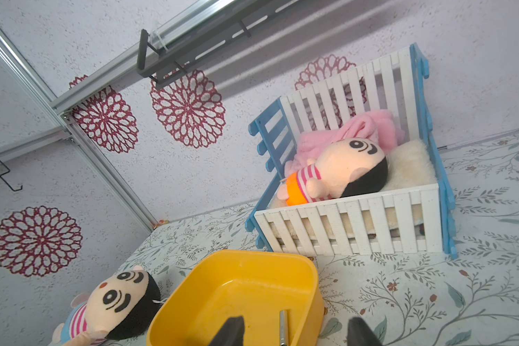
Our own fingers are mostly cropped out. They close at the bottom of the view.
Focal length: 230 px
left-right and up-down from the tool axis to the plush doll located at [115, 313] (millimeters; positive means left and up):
+299, -244
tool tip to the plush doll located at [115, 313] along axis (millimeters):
202
